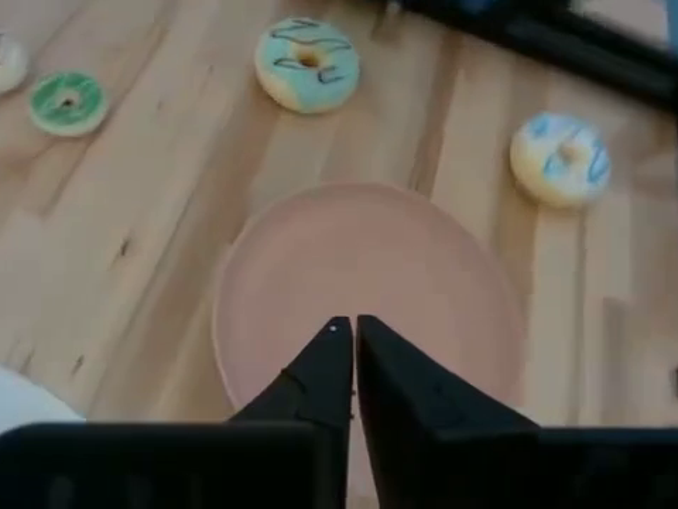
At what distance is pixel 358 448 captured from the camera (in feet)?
0.860

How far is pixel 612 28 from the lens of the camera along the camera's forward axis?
1.576 ft

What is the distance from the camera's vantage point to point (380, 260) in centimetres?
31.8

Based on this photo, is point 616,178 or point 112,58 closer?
point 112,58

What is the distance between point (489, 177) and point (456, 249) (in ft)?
0.312

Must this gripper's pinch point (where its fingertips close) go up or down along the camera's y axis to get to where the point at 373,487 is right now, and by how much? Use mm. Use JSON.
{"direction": "down", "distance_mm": 105}

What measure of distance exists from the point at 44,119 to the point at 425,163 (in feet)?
0.920

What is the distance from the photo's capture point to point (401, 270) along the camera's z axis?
0.319m

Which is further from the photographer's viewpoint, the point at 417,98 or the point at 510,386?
the point at 417,98

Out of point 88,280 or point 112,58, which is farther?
point 112,58

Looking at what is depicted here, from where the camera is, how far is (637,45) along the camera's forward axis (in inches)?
18.95

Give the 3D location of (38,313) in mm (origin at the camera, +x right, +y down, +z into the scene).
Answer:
(-176, 34, 257)

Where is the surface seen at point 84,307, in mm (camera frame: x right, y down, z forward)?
(-153, 32, 265)

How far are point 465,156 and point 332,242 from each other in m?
0.154

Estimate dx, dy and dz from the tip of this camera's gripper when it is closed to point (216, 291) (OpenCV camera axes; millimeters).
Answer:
(-75, 2, 153)

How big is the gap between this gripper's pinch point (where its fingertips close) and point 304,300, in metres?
0.185

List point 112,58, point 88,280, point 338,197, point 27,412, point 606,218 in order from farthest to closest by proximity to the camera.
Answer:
1. point 606,218
2. point 112,58
3. point 338,197
4. point 88,280
5. point 27,412

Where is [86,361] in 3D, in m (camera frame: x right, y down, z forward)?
(-0.145, 0.061, 0.254)

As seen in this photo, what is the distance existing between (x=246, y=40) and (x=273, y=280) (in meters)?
0.219

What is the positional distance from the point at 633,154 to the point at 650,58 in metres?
0.118

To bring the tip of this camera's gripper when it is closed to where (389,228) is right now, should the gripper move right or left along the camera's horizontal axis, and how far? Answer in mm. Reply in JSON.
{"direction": "right", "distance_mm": 30}

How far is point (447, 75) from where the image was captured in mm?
422

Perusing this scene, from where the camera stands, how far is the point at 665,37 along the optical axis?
50.5 cm

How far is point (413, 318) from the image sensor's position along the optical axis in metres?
0.308

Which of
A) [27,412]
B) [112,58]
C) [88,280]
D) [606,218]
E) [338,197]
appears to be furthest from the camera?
[606,218]

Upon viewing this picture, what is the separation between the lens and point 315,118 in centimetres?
36.6

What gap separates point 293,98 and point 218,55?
0.079 meters
